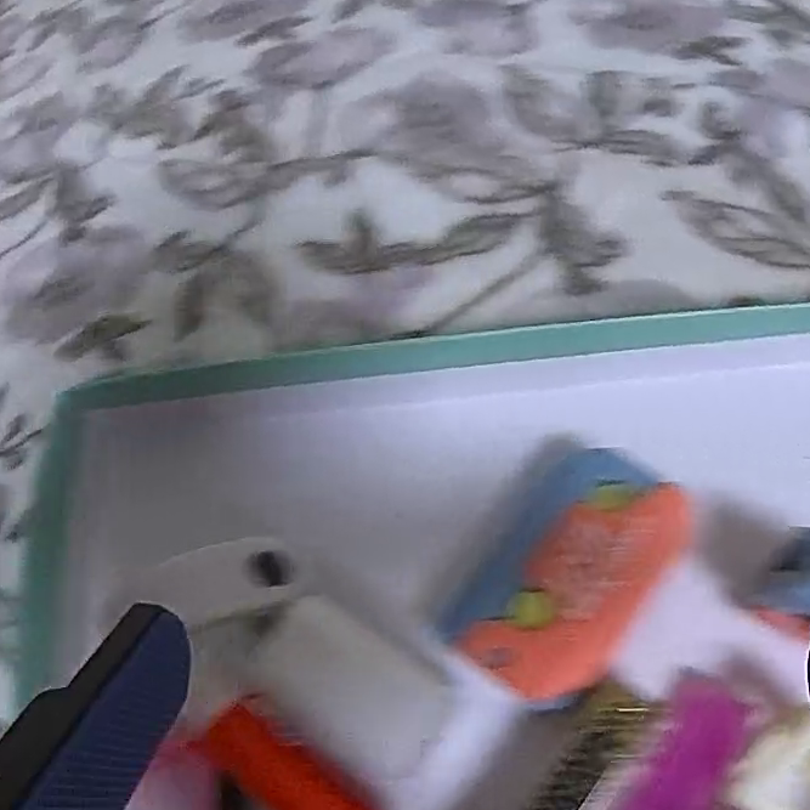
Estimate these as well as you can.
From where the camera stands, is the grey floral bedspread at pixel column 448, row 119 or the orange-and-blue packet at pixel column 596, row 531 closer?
orange-and-blue packet

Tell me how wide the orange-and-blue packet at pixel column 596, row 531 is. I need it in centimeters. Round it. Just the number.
4

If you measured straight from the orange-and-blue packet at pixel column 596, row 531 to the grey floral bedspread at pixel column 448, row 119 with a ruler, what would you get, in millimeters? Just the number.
190

